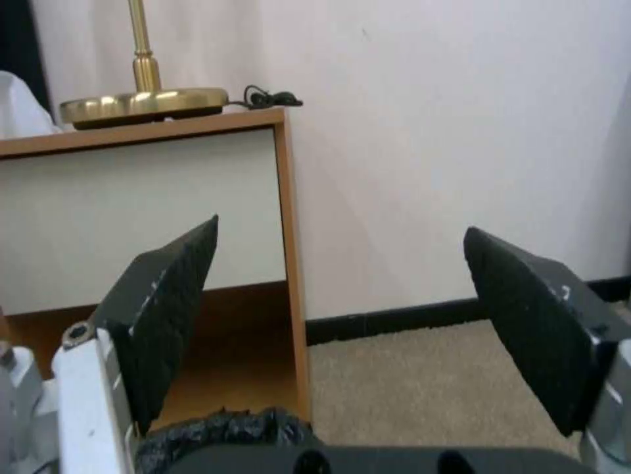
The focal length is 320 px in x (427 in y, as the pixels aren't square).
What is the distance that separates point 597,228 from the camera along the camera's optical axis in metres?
0.789

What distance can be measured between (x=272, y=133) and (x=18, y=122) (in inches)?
19.48

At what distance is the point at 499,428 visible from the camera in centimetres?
56.8

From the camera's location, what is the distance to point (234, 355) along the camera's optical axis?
68.1 cm

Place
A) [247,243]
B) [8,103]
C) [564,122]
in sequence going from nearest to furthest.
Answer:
[247,243], [8,103], [564,122]

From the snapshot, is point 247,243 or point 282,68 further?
point 282,68

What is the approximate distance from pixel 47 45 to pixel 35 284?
43.3cm

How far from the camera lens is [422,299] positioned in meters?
0.818

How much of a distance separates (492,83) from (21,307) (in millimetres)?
874

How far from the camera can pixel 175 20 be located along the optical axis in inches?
24.84

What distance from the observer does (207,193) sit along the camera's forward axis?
38.3 centimetres

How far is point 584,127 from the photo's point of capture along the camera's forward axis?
72.1cm

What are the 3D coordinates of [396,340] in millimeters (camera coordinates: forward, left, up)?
(801, -204, -195)

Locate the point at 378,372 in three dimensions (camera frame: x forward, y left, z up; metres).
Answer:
(0.716, -0.141, -0.227)

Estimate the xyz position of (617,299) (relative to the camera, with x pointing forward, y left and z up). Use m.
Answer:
(0.834, -0.796, -0.123)

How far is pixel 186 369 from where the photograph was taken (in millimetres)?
667

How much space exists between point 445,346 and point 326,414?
326 mm

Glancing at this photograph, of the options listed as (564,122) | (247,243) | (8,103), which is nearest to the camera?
(247,243)

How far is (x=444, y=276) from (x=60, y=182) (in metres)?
0.770

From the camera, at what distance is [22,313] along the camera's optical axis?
0.410 m

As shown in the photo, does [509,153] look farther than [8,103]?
Yes

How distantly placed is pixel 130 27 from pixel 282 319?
56.0 cm

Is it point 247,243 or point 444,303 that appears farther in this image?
point 444,303
